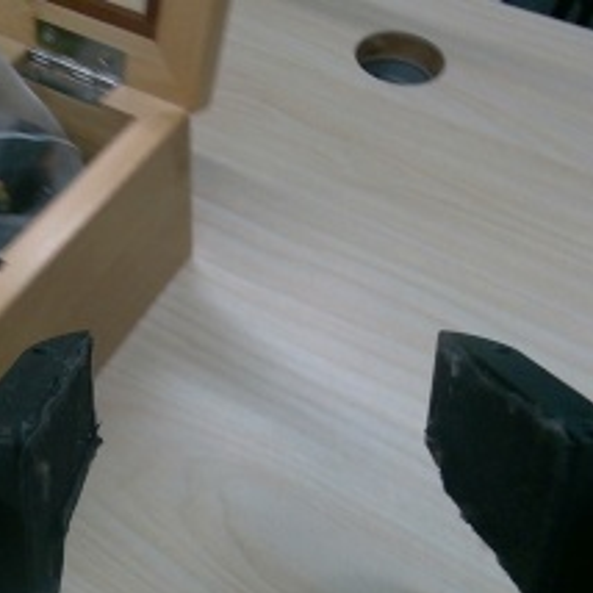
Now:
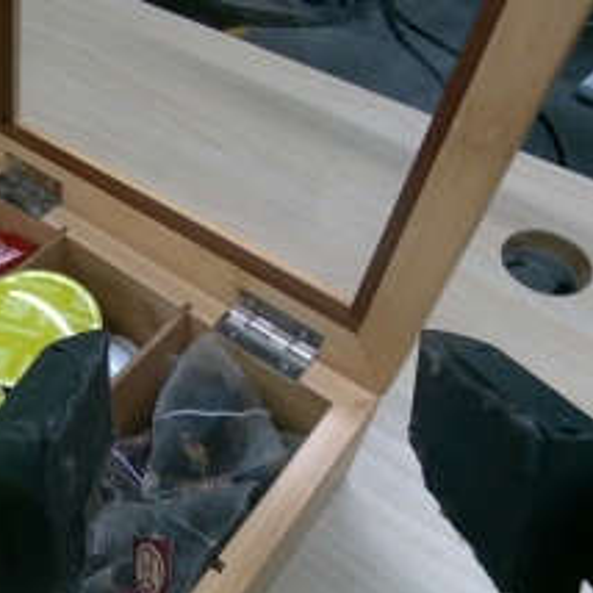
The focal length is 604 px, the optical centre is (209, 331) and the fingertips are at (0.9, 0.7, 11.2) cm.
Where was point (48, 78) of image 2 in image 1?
out of view
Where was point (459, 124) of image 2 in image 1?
out of view
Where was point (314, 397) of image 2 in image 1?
[116, 113]
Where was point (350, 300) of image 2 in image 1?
[142, 6]
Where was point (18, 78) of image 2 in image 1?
out of view
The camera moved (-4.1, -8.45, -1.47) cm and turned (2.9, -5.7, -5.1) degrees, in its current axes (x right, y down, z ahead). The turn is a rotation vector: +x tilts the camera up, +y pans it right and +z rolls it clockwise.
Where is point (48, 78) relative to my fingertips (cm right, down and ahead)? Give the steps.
In image 1: out of view, so can't triangulate
Depth by eye ≈ 25.7 cm
Right of the camera = (x - centre x) * depth / focal length = (48 - 209) * 25.7 / 604 = -6.9 cm
Down from the camera = (y - centre y) * depth / focal length = (78 - 331) * 25.7 / 604 = -10.8 cm
Offset = (right, down, depth) - fingertips = (-6.9, -10.8, 25.7) - (0.9, 0.7, 11.2) = (-7.8, -11.5, 14.5) cm
Is that point where the fingertips would close? no
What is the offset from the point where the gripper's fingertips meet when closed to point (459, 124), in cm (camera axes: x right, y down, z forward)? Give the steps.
In image 1: out of view, so can't triangulate
Depth by eye ≈ 16.4 cm
Right of the camera = (x - centre x) * depth / focal length = (459 - 209) * 16.4 / 604 = 6.8 cm
Down from the camera = (y - centre y) * depth / focal length = (124 - 331) * 16.4 / 604 = -5.6 cm
Offset = (right, down, depth) - fingertips = (6.8, -5.6, 16.4) - (0.9, 0.7, 11.2) = (5.9, -6.3, 5.2) cm
Is that point where the fingertips would close? no
